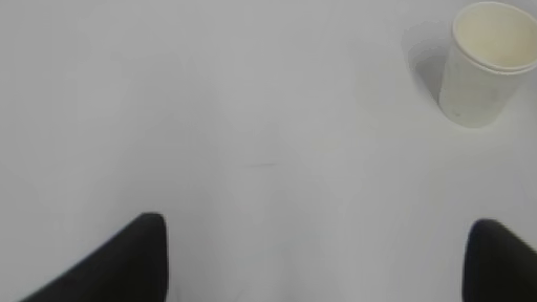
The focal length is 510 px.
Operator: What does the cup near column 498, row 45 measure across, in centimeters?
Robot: 5.9 cm
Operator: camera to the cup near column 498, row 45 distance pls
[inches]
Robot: 15.8 in
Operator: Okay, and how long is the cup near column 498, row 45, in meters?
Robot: 0.098 m
